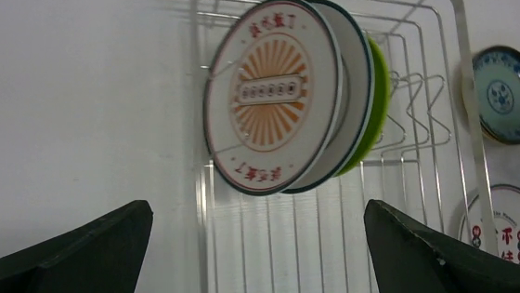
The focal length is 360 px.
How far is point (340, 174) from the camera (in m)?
0.339
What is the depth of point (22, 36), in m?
0.359
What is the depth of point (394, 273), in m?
0.113
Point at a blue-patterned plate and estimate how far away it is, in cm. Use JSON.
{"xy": [510, 86], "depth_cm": 54.1}
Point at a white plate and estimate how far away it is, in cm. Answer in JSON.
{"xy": [272, 98], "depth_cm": 33.0}
